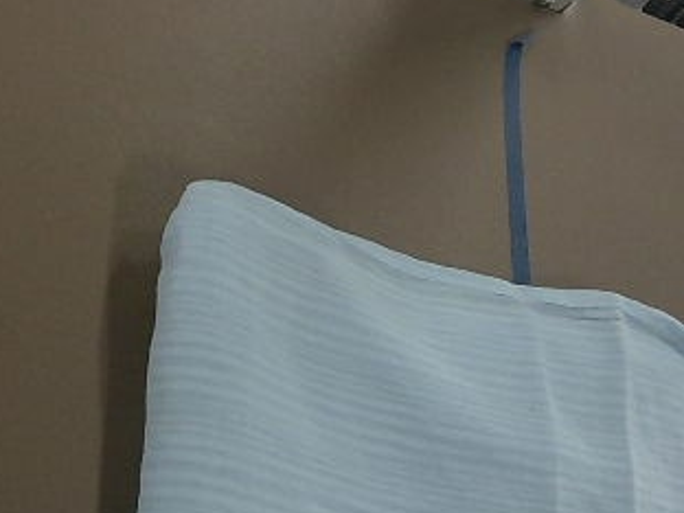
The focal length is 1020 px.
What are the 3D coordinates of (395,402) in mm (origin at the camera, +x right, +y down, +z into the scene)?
(21, 59, 422)

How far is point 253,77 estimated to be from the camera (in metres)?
0.439

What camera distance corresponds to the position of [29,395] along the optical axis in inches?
13.59

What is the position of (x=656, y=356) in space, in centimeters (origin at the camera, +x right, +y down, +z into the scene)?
(14.6, 4.6, 50.2)

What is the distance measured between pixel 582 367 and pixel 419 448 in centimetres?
9.9

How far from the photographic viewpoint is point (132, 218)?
1.273 feet

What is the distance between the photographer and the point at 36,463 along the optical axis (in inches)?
13.33

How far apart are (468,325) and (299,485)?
0.366ft

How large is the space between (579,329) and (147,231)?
0.210 meters

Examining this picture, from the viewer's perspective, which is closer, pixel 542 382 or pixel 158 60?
pixel 158 60

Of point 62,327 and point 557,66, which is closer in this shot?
point 62,327

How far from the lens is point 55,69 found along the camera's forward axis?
390 millimetres

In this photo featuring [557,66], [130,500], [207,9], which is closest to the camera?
[130,500]

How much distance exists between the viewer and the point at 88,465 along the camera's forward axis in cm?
34.8

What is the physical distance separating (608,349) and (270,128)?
187 mm

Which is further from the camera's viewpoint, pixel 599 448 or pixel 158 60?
pixel 599 448

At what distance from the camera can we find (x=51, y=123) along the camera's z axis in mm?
382

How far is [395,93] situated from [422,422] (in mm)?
153

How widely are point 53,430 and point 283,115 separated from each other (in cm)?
17.1

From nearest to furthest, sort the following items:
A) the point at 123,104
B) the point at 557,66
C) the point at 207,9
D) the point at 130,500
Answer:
the point at 130,500 < the point at 123,104 < the point at 207,9 < the point at 557,66

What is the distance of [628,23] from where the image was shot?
585mm

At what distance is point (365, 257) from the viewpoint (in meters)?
0.434

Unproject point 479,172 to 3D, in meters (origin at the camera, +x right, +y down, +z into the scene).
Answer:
(0.064, -0.040, 0.489)
